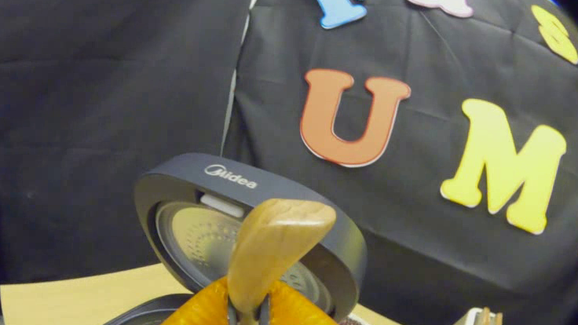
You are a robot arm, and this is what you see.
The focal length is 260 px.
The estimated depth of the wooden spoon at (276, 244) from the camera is 0.092 m.
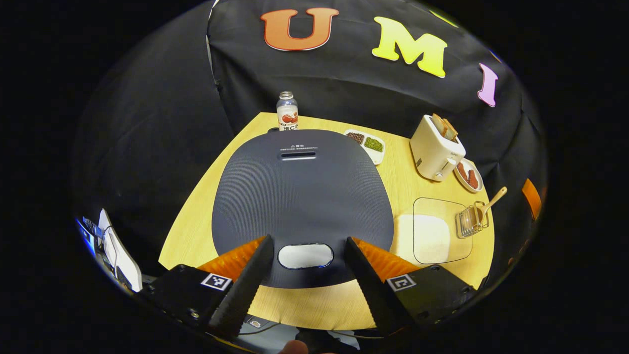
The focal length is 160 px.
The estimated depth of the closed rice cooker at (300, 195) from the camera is 0.164 m.
